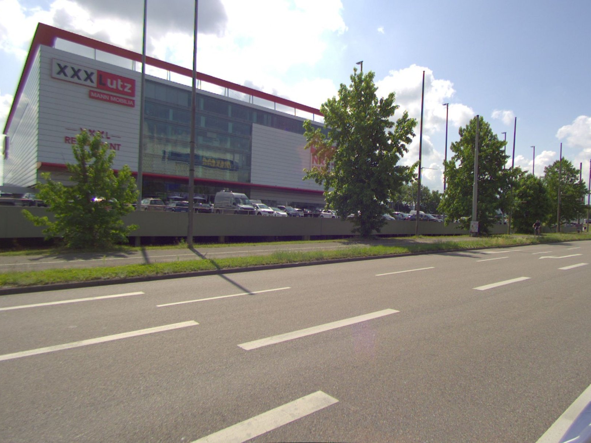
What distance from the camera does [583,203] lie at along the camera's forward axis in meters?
50.1

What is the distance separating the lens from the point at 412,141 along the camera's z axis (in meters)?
21.9

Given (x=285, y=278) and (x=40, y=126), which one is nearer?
(x=285, y=278)

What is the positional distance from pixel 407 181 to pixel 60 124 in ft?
202

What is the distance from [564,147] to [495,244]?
34.9 metres

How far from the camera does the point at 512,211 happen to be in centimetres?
3535

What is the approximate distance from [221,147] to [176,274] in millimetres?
73809

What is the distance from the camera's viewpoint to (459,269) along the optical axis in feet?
36.5

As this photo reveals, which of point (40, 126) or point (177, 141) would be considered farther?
point (177, 141)

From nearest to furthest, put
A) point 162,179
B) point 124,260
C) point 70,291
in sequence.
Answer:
point 70,291
point 124,260
point 162,179

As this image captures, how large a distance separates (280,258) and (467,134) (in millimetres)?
26917

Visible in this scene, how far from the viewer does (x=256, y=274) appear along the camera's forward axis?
32.6ft

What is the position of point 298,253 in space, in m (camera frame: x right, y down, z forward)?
(0.12, 1.07, 12.59)

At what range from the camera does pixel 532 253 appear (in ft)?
55.4

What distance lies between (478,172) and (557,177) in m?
25.0

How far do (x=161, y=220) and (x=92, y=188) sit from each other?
6006mm

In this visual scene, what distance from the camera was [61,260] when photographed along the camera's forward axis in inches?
426

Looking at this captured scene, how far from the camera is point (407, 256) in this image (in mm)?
14850

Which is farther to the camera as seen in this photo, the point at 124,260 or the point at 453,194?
the point at 453,194

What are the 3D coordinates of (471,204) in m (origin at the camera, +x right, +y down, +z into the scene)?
(14.80, -1.34, 30.15)

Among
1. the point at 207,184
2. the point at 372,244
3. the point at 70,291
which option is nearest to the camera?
the point at 70,291

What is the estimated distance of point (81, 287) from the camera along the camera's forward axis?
8011 millimetres

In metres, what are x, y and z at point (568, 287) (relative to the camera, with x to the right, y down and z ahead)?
(6.21, 1.44, 8.12)
